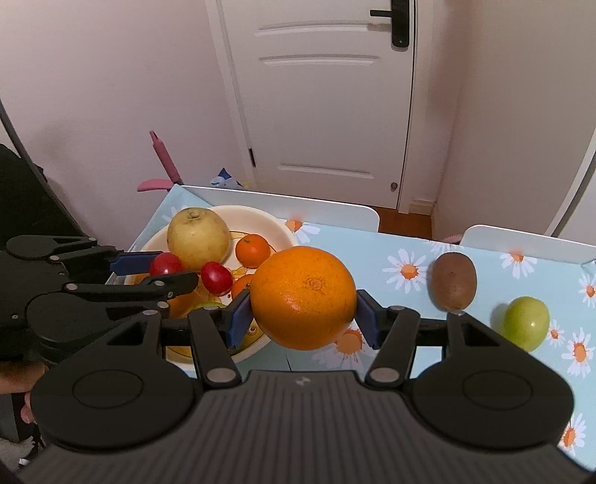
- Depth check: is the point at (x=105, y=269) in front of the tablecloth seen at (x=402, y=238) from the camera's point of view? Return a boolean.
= True
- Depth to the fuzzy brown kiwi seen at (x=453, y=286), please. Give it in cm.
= 23.7
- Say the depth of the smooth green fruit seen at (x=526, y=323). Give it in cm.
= 18.2
